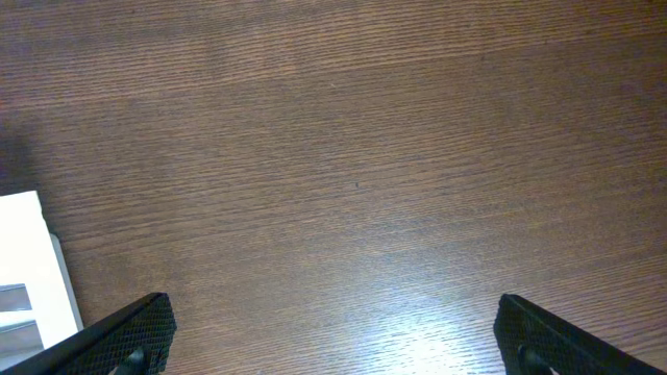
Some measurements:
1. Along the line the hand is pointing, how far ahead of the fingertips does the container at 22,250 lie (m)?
0.08
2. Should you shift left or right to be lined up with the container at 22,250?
left
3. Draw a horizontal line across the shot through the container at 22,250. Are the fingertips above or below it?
below
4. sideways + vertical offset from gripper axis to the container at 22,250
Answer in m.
left by 0.16 and down by 0.03
